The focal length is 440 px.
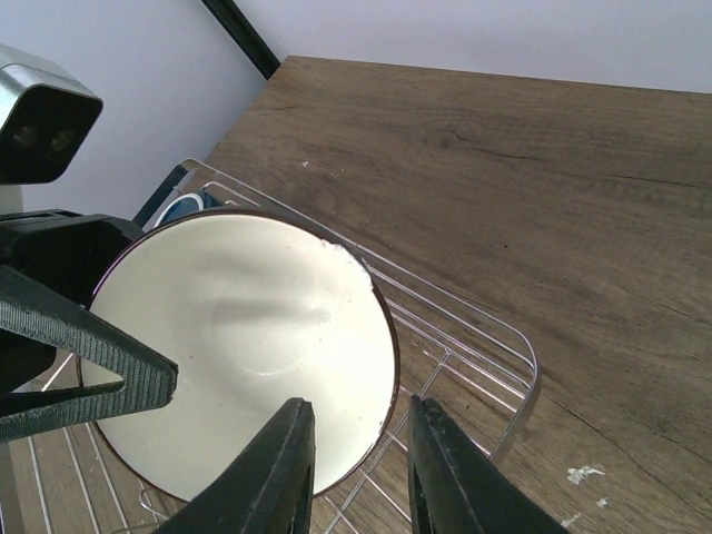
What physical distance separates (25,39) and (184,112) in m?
0.21

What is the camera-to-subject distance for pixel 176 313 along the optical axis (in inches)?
6.45

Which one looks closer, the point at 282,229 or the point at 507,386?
the point at 282,229

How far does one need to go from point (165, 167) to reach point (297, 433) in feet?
2.33

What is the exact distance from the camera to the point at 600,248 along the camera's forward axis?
307 millimetres

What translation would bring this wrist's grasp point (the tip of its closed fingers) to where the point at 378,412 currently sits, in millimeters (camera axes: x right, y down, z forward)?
(7, 18, 62)

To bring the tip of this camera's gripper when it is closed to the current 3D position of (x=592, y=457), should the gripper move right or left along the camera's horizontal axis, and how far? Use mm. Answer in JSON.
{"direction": "right", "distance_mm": 138}

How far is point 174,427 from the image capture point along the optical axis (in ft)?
0.53

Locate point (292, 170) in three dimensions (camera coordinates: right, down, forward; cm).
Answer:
(-7.6, -11.8, 53.5)

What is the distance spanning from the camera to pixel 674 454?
0.771 ft

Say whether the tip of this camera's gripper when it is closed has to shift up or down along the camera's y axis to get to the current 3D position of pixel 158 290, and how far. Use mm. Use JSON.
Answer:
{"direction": "up", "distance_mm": 26}

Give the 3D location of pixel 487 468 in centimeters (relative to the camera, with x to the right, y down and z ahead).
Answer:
(1.9, 2.9, 6.2)

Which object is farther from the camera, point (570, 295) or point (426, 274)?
point (426, 274)

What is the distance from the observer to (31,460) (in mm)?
514

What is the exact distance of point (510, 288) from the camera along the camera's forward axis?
1.071 ft

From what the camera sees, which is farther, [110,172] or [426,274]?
[110,172]

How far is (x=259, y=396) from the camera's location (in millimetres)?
177

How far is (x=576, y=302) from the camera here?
11.72 inches

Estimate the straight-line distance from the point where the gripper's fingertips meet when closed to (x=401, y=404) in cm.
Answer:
24.4

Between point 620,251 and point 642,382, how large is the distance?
9.0cm

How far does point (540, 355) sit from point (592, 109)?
0.716 ft

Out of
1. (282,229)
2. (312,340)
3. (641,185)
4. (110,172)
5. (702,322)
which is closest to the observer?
(282,229)

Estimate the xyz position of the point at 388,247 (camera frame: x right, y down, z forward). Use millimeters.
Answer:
(32, -18, 403)

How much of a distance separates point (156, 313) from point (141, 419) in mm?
39

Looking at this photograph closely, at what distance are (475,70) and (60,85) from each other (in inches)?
16.00

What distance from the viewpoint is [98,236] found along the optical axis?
206mm

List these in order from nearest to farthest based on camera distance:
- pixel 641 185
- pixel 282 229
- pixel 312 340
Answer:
pixel 282 229, pixel 312 340, pixel 641 185
